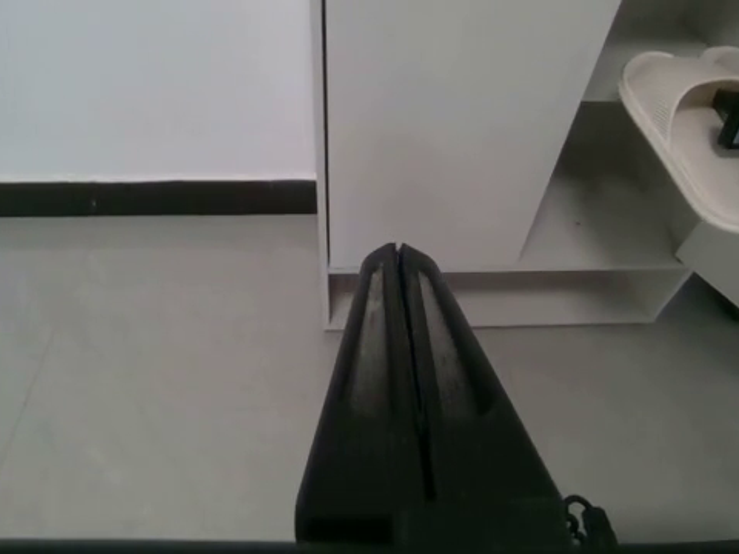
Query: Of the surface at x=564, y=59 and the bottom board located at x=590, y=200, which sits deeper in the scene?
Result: the bottom board located at x=590, y=200
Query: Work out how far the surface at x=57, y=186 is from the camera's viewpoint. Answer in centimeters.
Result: 67.1 cm
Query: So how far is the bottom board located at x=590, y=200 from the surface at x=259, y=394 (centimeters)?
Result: 45.9 cm
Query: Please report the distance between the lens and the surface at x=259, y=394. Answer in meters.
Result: 0.568 m
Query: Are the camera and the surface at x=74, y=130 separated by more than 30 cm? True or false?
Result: true
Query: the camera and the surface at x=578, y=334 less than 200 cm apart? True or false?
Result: true
